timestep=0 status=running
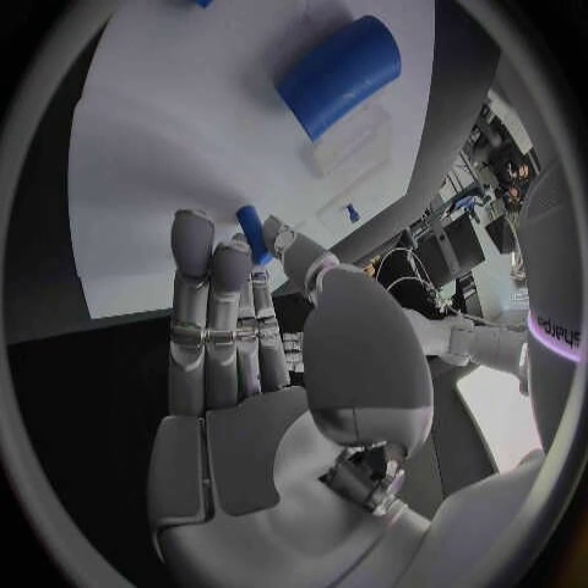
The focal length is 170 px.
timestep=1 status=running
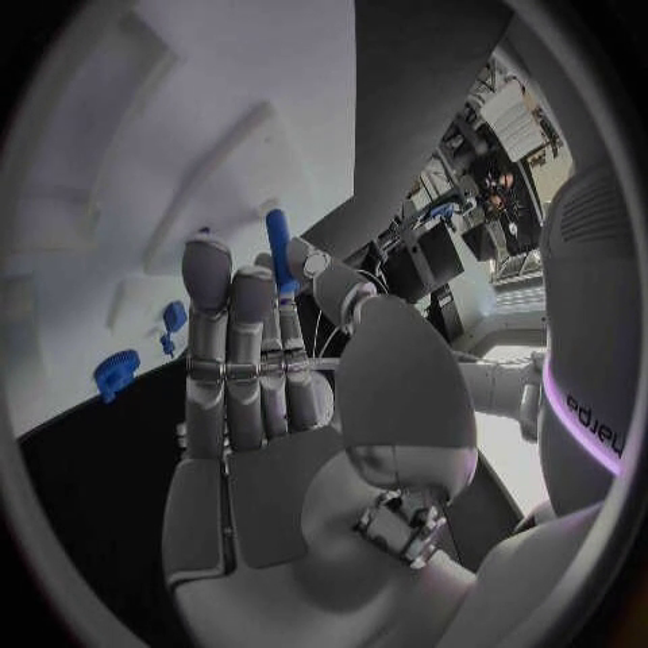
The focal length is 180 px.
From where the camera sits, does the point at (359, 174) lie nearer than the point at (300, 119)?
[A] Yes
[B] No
B
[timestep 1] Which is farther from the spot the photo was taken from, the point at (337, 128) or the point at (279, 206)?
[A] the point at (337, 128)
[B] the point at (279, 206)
B
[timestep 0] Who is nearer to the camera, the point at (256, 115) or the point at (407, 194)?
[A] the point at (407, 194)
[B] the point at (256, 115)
B
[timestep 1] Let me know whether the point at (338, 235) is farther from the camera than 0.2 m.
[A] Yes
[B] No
A
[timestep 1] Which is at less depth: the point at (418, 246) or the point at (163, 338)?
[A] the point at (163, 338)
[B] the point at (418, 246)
A
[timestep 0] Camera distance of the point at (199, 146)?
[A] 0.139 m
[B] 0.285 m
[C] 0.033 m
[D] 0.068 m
D
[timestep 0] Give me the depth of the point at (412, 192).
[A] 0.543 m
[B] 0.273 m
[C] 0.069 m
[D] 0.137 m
B
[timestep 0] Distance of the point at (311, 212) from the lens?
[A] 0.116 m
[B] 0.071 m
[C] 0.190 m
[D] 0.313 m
C
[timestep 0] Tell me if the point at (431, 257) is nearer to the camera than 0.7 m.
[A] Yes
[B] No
B
